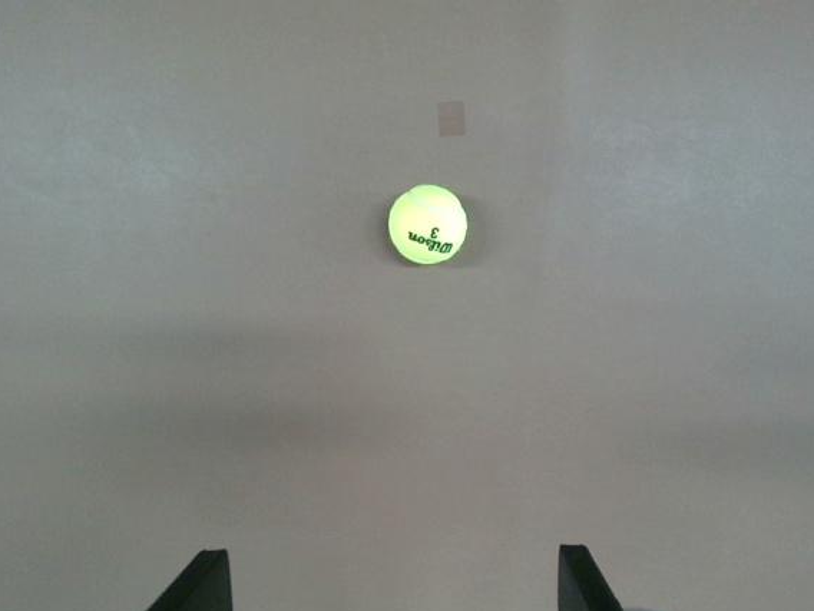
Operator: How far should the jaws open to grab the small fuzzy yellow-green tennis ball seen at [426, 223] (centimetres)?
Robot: approximately 6.6 cm
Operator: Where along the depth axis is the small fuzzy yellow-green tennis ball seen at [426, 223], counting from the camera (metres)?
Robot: approximately 0.460 m
